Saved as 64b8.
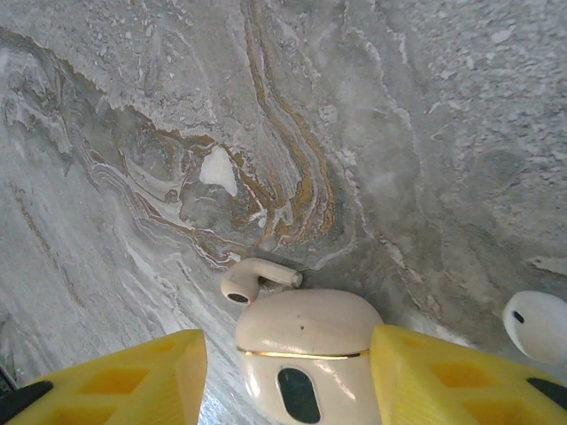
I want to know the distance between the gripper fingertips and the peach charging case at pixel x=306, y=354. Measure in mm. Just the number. 12
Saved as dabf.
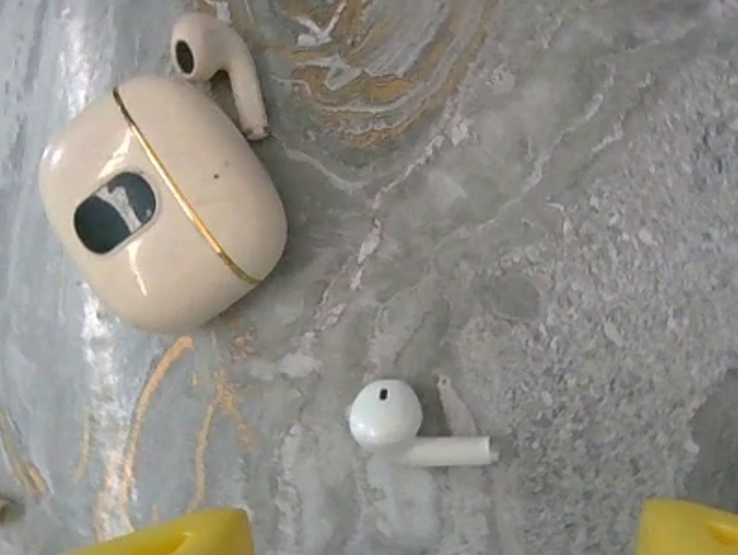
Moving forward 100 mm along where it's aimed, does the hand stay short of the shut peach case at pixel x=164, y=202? No
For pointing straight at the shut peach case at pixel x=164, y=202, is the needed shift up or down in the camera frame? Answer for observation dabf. up
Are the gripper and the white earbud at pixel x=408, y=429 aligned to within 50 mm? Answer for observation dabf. Yes
